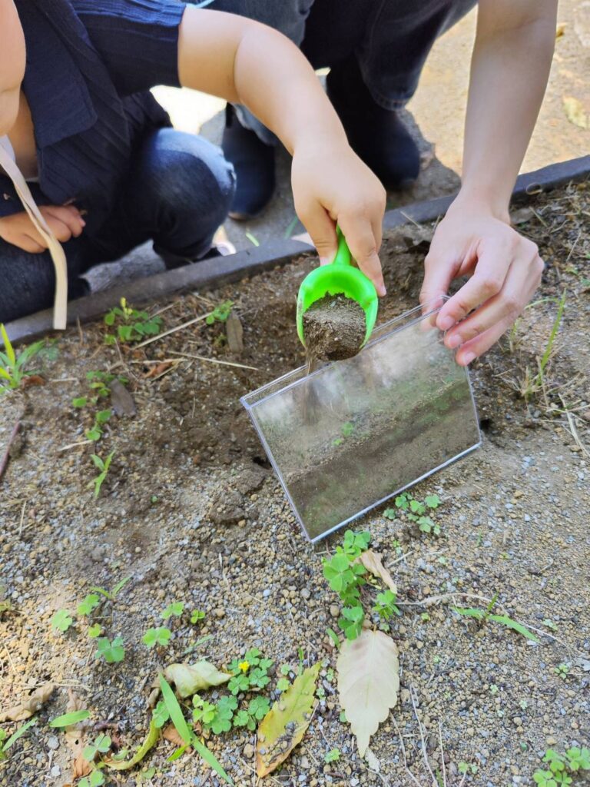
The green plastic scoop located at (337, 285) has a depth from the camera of 53.2 centimetres.
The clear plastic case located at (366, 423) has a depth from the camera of 57.0 centimetres.
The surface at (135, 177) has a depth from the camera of 78.8 centimetres.
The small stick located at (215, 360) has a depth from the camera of 69.2 centimetres.
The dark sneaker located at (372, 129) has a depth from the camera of 94.1 centimetres.
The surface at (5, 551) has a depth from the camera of 59.8 centimetres.
